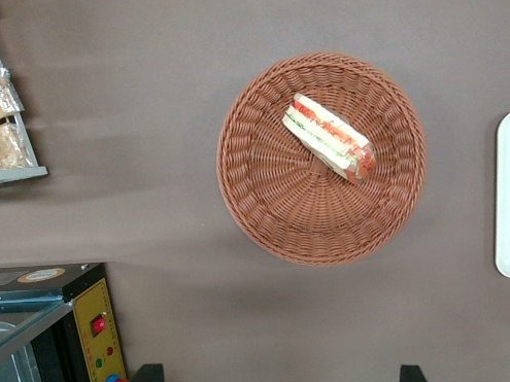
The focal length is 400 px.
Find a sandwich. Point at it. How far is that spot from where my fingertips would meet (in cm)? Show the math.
Where the fingertips would meet: pixel (285, 371), depth: about 16.3 cm
Sandwich: pixel (329, 137), depth: about 49.5 cm
Forward = object depth - fingertip depth = 49.5 - 16.3 = 33.2 cm
Right of the fingertips: about 3.0 cm
Down from the fingertips: about -18.3 cm
Total distance = sqrt(forward^2 + right^2 + down^2) = sqrt(33.2^2 + 3.0^2 + (-18.3)^2) = 38.0 cm
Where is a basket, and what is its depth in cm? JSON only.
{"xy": [308, 216], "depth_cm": 62.2}
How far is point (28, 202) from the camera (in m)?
0.63
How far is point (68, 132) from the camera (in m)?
0.60
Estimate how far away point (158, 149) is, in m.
0.61
